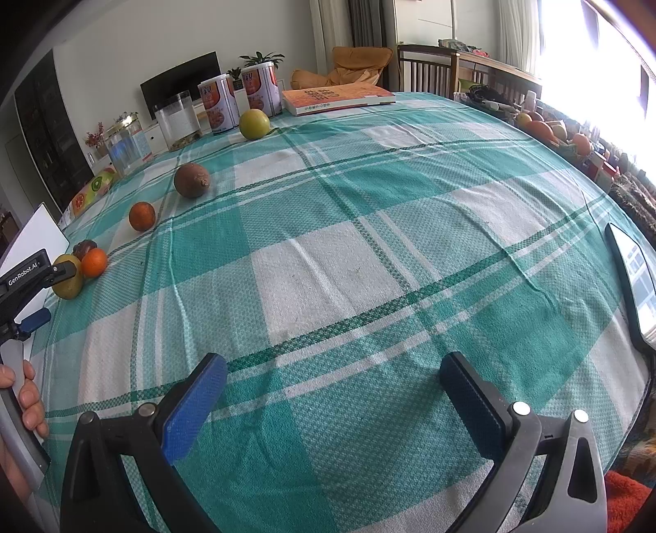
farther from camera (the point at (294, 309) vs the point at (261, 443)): The point at (294, 309)
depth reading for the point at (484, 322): 12.0 cm
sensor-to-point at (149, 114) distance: 169.9 cm
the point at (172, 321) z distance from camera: 14.0 cm
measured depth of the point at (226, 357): 12.2 cm
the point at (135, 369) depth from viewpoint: 11.9 cm
